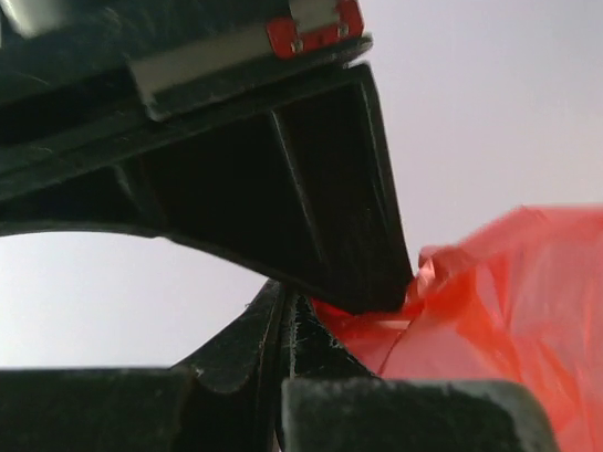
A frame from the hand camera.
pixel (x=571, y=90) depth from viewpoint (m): 0.562
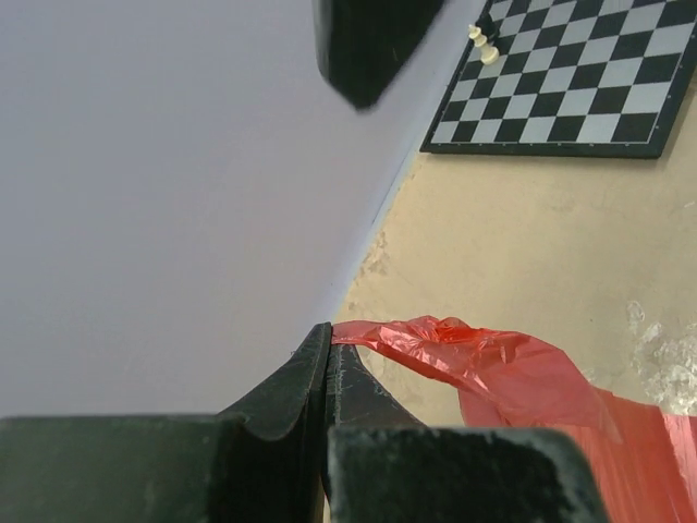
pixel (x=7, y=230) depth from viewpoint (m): 0.425
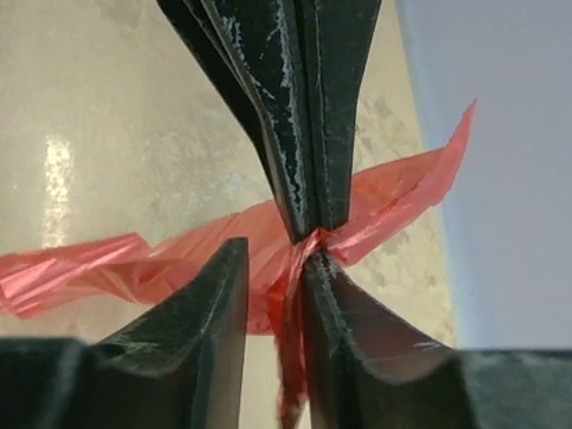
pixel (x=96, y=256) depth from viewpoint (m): 0.468
